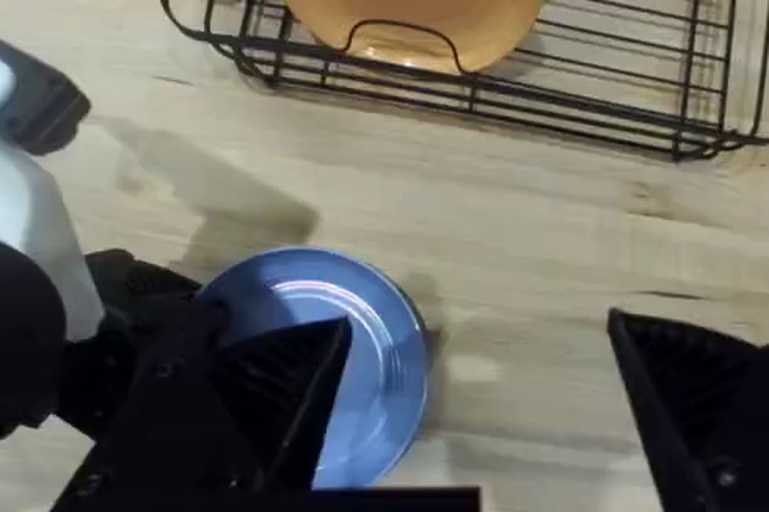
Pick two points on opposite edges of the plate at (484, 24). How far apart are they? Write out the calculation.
Actual size: about 14.6 cm
Edge pixels: (317, 36), (523, 36)
Size in the image = 523 - 317 = 206 px
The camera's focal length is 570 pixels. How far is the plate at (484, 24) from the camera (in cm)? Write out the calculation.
Depth = focal length * actual size / size in the image = 570 * 14.6 / 206 = 40.4 cm
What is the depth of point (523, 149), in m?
0.443
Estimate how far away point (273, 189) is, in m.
0.424
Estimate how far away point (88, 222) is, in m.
0.410
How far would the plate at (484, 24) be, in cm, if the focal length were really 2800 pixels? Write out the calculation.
Depth = focal length * actual size / size in the image = 2800 * 14.6 / 206 = 198.4 cm
